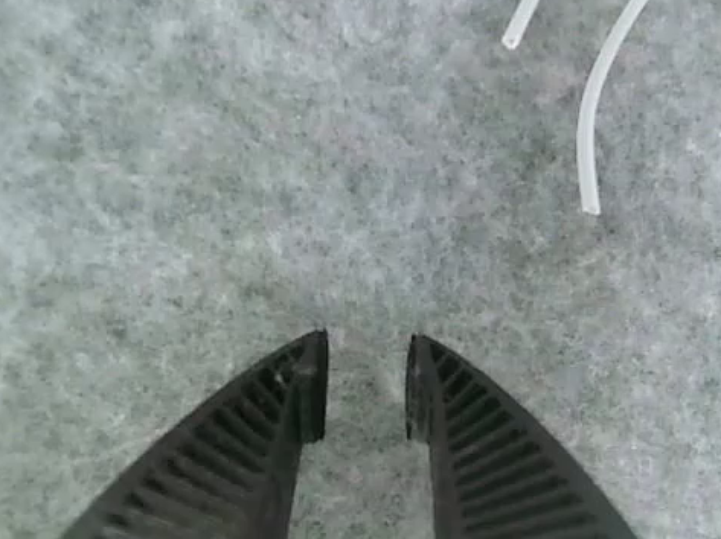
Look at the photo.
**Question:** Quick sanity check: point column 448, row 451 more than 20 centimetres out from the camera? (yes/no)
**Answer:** No

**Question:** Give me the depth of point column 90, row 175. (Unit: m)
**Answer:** ~0.131 metres

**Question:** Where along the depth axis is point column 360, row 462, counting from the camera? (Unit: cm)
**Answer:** ~13.8 centimetres

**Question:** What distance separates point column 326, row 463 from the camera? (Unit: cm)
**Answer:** ~13.9 centimetres

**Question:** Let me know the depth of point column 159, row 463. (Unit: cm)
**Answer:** ~9.6 centimetres

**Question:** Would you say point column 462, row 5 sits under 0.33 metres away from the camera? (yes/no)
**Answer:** Yes

